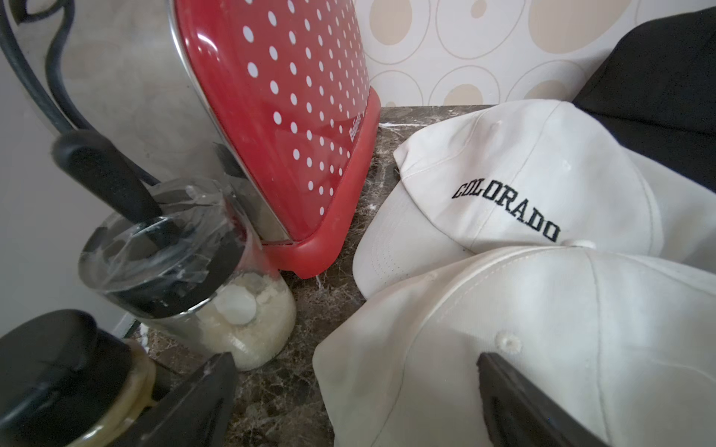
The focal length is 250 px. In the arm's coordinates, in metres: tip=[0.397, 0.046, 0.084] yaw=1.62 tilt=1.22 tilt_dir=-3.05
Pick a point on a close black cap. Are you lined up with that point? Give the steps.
Close black cap: at (65, 364)
Where the gripper would land if lowered straight down: (366, 393)
Gap right in the picture ≈ -0.095 m
Gap up in the picture ≈ -0.003 m
Picture right, in the arm's axes = (cos(yaw), sin(yaw)) = (cos(1.62), sin(1.62)) = (-0.049, 0.999)
Picture up, in the arm's axes = (-sin(yaw), cos(yaw)) = (-0.999, -0.049)
Move = gap right · picture right + gap up · picture up = -0.095 · (-0.049, 0.999) + (-0.003) · (-0.999, -0.049) = (0.008, -0.095) m
Target = tip + move = (0.397, 0.046) + (0.008, -0.095) = (0.405, -0.049) m
Distance to move = √(0.008² + (-0.095)²) = 0.095 m
Lined up (within 0.02 m)? 0.095 ≥ 0.02, so no
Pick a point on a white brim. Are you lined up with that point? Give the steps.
White brim: at (404, 247)
Where the gripper would land if lowered straight down: (366, 393)
Gap right in the picture ≈ 0.033 m
Gap up in the picture ≈ 0.095 m
Picture right, in the arm's axes = (cos(yaw), sin(yaw)) = (cos(1.62), sin(1.62)) = (-0.049, 0.999)
Picture up, in the arm's axes = (-sin(yaw), cos(yaw)) = (-0.999, -0.049)
Move = gap right · picture right + gap up · picture up = 0.033 · (-0.049, 0.999) + 0.095 · (-0.999, -0.049) = (-0.097, 0.028) m
Target = tip + move = (0.397, 0.046) + (-0.097, 0.028) = (0.300, 0.074) m
Distance to move = √((-0.097)² + 0.028²) = 0.101 m
Lined up (within 0.02 m)? 0.101 ≥ 0.02, so no
